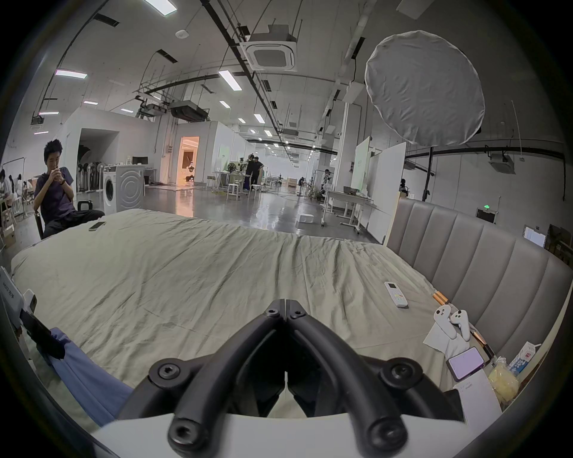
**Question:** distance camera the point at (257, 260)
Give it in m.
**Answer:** 0.631 meters

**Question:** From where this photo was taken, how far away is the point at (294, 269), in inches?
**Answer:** 24.1 inches

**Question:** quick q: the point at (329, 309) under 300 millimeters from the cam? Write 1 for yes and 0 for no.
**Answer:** 0

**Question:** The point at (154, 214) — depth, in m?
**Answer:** 0.935 meters

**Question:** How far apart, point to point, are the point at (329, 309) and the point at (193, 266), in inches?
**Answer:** 17.6 inches

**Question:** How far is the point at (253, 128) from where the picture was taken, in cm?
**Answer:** 691.0 centimeters

